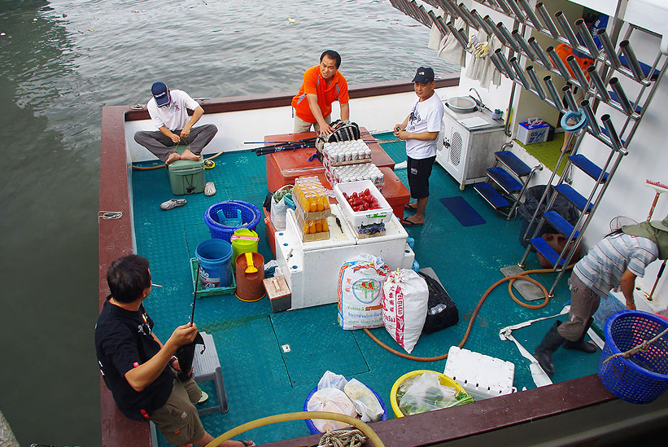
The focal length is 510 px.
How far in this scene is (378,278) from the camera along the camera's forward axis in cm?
432

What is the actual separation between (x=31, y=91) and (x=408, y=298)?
10.5m

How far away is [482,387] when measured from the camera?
394 cm

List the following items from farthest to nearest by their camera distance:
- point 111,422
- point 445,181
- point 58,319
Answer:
point 445,181 > point 58,319 > point 111,422

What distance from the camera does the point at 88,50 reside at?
13.3 m

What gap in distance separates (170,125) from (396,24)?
38.0 ft

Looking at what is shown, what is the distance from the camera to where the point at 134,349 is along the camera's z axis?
8.80 ft

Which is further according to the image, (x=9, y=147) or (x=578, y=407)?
(x=9, y=147)

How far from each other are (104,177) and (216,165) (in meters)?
1.75

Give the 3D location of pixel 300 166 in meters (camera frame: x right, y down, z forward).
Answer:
(-0.36, -0.62, 5.54)

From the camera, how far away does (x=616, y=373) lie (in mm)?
3220

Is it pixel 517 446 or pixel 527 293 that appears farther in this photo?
pixel 527 293

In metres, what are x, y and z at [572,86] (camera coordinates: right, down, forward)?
(2.25, -1.29, 4.86)

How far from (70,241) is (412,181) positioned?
183 inches

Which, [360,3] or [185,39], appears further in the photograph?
[360,3]

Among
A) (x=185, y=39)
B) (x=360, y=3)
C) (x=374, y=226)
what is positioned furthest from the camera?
(x=360, y=3)

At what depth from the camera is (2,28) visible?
560 inches

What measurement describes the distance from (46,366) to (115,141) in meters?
2.54

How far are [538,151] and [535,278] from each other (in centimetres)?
156

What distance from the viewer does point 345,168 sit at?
5097 mm

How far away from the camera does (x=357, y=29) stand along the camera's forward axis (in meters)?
15.4

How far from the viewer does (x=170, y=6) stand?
16.2 meters

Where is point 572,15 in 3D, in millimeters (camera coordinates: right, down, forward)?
(2510, -2185, 5415)
